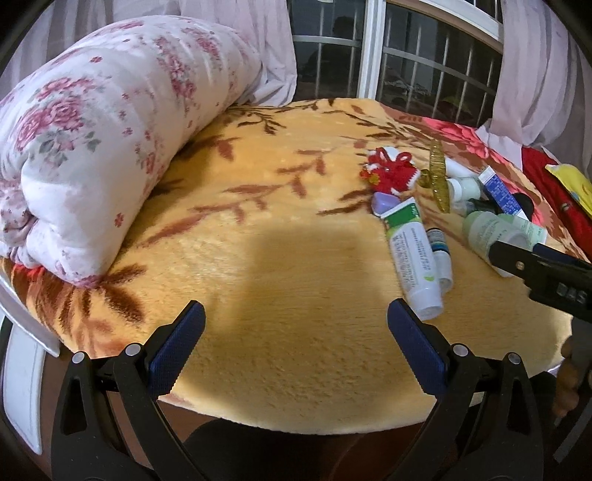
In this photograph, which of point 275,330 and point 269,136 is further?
point 269,136

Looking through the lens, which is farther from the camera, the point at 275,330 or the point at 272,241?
the point at 272,241

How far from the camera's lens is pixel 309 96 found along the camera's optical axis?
2.199 ft

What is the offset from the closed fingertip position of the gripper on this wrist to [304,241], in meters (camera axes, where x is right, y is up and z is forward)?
(0.005, 0.034, 0.046)

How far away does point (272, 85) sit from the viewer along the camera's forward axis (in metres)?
0.515

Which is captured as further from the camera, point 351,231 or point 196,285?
point 351,231

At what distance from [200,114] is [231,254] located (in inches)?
9.34

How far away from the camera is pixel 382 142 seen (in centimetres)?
38.6

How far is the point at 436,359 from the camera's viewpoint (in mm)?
60

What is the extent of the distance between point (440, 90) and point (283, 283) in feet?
2.857

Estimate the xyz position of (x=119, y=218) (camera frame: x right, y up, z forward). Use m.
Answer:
(-0.133, 0.017, 0.131)

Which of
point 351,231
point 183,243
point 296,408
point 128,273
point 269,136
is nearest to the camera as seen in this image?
point 296,408

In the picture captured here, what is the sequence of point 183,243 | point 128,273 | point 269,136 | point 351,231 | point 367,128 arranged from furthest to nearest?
point 367,128 > point 269,136 > point 351,231 > point 183,243 > point 128,273

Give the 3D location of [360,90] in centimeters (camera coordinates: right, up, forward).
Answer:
(17.8, 42.8, 52.8)

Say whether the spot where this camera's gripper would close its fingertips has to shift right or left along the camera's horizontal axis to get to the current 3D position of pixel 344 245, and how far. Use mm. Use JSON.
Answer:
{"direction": "right", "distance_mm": 37}

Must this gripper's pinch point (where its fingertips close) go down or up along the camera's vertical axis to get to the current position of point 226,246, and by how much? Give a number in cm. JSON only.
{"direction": "up", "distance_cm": 3.0}

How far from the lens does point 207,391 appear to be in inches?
3.93

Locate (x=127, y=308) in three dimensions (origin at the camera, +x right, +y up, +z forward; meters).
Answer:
(-0.112, -0.045, 0.114)

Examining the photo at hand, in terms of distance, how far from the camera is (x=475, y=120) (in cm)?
59.2

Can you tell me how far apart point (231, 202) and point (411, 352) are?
196mm

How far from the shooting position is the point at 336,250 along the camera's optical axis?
0.170m

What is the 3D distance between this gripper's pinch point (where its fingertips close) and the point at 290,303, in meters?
0.005

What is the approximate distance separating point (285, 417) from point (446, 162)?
1.283ft

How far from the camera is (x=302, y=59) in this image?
0.572 m

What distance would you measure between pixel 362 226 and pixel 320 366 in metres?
0.129

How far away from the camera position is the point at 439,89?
55.8 cm

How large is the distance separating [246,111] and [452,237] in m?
0.484
